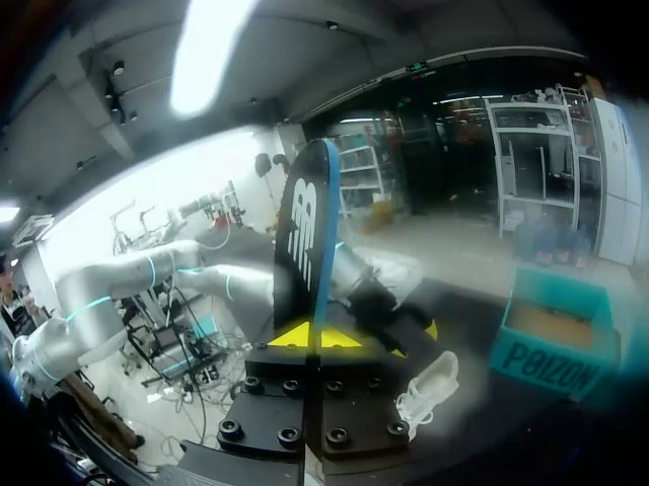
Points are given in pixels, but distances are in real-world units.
Straight-line distance, the spot at [271, 229] to the spot at [192, 93]: 3.5 meters.
The distance from the camera to the spot at [154, 317] is 1.6 meters.
Relative to the camera, the spot at [192, 93] sits at a depth of 2.2 meters.
The photo places the spot at [271, 229] at a depth of 5.0 meters.
The camera is separated from the spot at [271, 66] by 2.7 meters.
The real-world distance between the spot at [398, 197] and the spot at [303, 70] is approximately 3.1 meters.
Along the camera's viewing axis, the spot at [376, 171] is 3.5 meters out.
